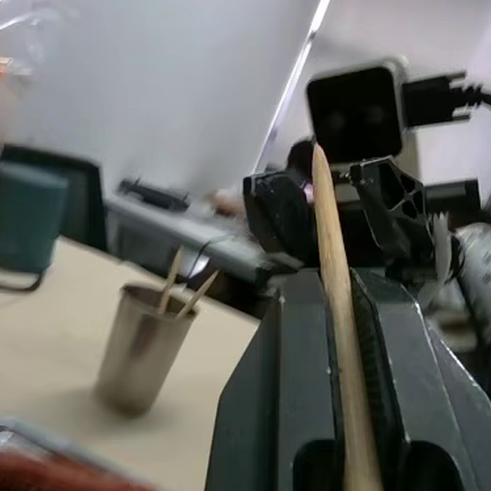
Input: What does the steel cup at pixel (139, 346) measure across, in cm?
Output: 5.2 centimeters or so.
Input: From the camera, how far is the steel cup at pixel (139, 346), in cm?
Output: Depth: 39.5 centimeters.
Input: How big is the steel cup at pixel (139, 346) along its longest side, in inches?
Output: 3.7 inches end to end.
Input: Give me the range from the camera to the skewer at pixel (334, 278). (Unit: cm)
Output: It's roughly 9.5 centimeters from the lens.
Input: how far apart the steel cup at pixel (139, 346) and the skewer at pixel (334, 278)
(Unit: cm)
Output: Roughly 33.0 centimeters in a straight line.
